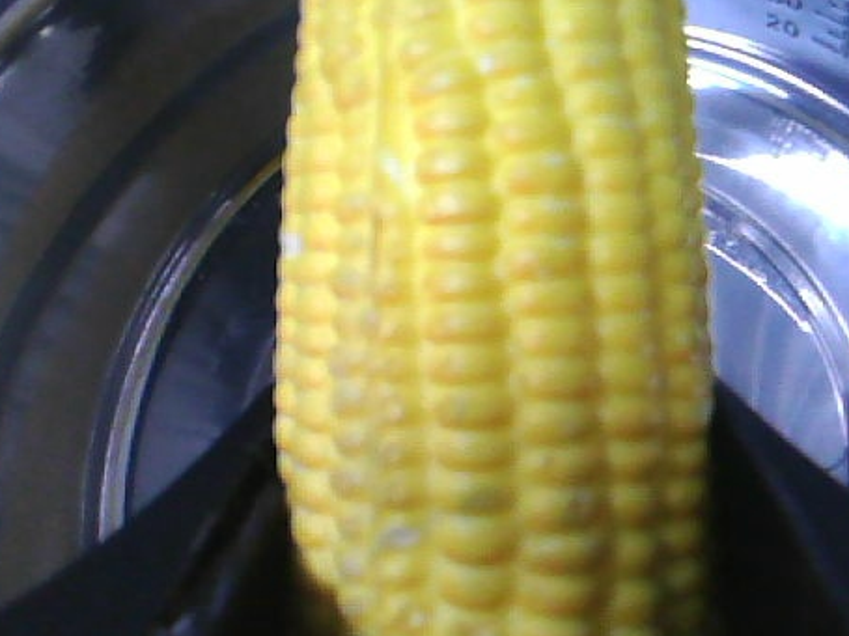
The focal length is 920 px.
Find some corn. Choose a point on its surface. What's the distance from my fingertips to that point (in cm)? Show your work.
Where the fingertips would meet: at (497, 448), depth ≈ 11.7 cm
Corn: at (493, 375), depth ≈ 8.3 cm
Forward = object depth − fingertip depth = 8.3 − 11.7 = -3.4 cm
Right of the fingertips ≈ -0.1 cm
Down from the fingertips ≈ -1.6 cm
Total distance = √(forward² + right² + down²) = √((-3.4)² + (-0.1)² + (-1.6)²) = 3.8 cm
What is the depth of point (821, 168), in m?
0.20
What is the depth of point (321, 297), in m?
0.09
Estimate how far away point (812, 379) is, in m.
0.20
